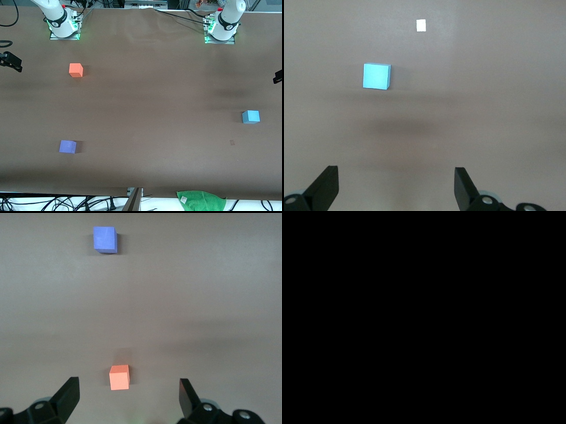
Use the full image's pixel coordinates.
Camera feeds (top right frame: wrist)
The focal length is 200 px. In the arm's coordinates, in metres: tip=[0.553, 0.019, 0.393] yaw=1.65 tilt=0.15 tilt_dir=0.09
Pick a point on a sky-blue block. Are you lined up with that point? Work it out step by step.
Sky-blue block: pixel (377, 76)
Going straight down, the gripper lands at: (405, 85)
Gap right in the picture ≈ -0.066 m
Gap up in the picture ≈ 0.036 m
Picture right, in the arm's axes = (cos(yaw), sin(yaw)) = (cos(1.65), sin(1.65)) = (-0.079, 0.997)
Picture up, in the arm's axes = (-sin(yaw), cos(yaw)) = (-0.997, -0.079)
Move = gap right · picture right + gap up · picture up = -0.066 · (-0.079, 0.997) + 0.036 · (-0.997, -0.079) = (-0.031, -0.069) m
Target = tip + move = (0.553, 0.019) + (-0.031, -0.069) = (0.522, -0.050) m
Length of the move = √((-0.031)² + (-0.069)²) = 0.076 m
Lined up (within 0.02 m)? 0.076 ≥ 0.02, so no
